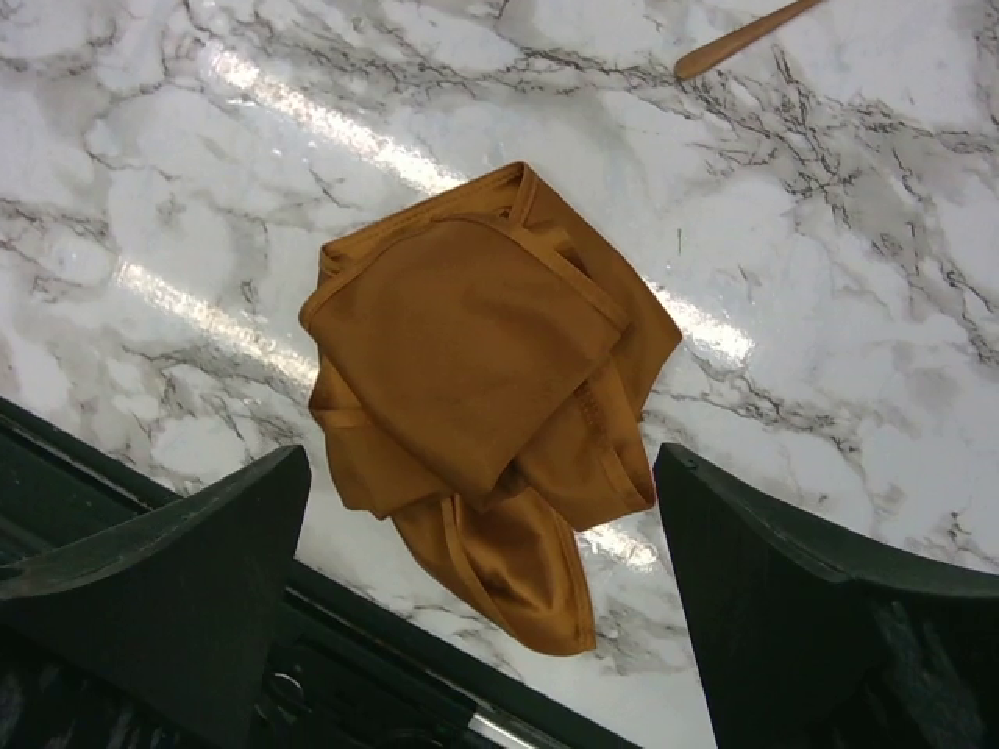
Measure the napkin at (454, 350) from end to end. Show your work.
True span ≈ 21.3 cm
Edge pixels: (324, 245), (649, 507)
Span in pixels = √((649 − 324)² + (507 − 245)²) = 417 px
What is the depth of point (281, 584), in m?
0.133
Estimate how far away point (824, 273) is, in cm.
31.5
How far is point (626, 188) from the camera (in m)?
0.316
